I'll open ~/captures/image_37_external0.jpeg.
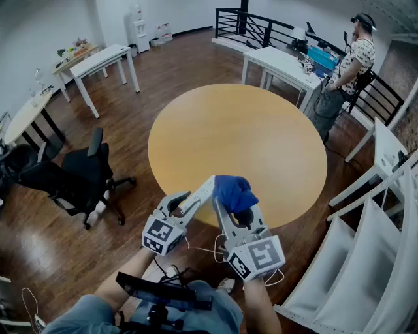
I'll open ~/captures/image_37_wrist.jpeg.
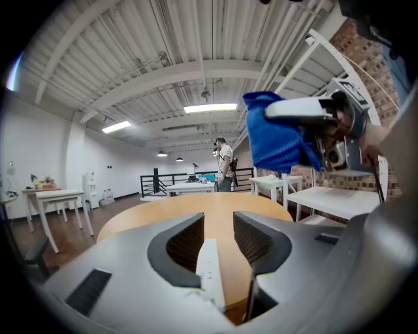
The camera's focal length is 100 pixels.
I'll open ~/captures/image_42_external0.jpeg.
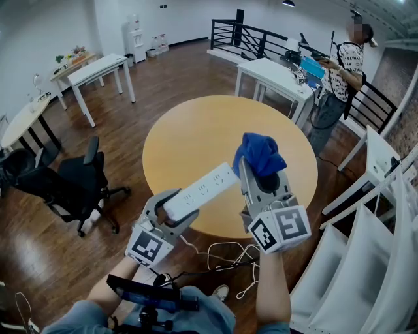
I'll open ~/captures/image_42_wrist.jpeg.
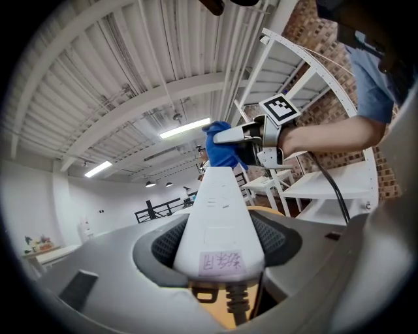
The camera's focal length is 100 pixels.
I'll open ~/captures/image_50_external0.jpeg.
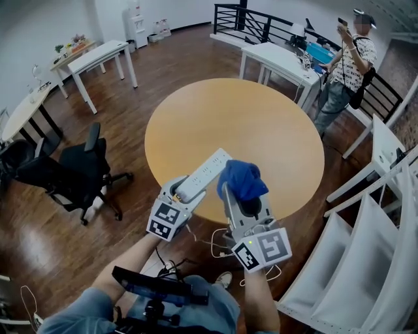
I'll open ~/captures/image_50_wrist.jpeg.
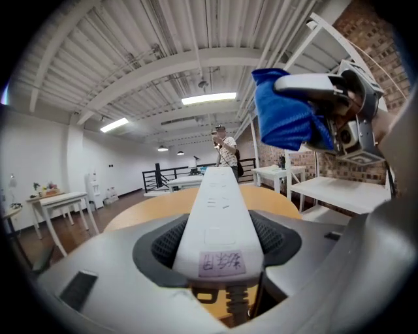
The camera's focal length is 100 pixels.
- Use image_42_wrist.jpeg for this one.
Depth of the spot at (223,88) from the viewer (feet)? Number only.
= 5.3
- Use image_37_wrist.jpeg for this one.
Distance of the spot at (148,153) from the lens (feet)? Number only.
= 14.6
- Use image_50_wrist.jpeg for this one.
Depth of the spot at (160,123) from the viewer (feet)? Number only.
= 10.7
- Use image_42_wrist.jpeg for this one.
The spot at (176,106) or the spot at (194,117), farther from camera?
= spot at (194,117)
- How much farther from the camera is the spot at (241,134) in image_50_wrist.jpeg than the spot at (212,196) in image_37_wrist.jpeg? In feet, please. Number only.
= 11.4
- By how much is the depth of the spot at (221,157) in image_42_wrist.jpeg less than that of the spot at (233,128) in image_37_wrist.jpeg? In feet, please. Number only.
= 11.9
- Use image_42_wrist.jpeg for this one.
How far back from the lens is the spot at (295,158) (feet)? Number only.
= 4.6
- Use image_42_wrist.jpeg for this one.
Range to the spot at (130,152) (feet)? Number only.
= 8.7
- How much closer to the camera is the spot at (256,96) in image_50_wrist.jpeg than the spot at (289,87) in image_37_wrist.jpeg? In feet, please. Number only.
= 2.2
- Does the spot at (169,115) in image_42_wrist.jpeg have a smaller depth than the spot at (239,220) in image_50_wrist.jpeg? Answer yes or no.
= no
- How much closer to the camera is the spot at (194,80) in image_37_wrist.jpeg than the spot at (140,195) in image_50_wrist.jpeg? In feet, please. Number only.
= 4.7
